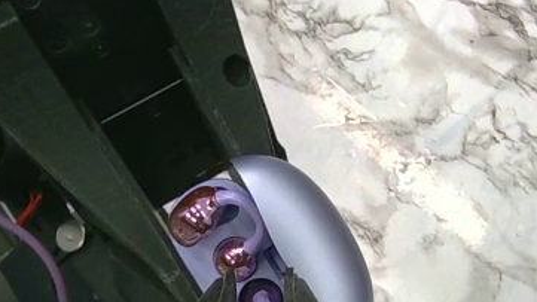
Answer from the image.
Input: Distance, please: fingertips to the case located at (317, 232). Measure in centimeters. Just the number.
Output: 2.1
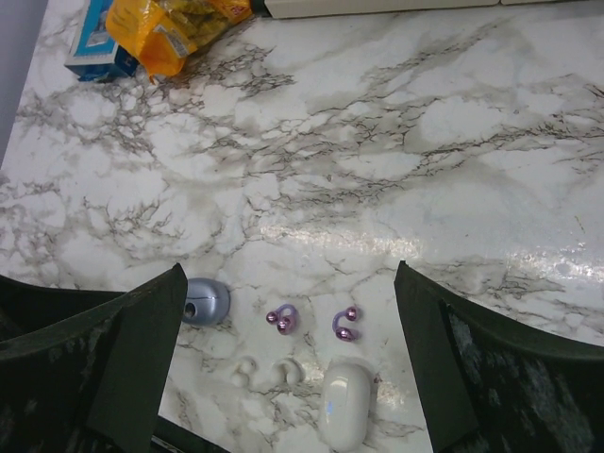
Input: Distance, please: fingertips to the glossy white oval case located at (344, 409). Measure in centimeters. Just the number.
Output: 18.9
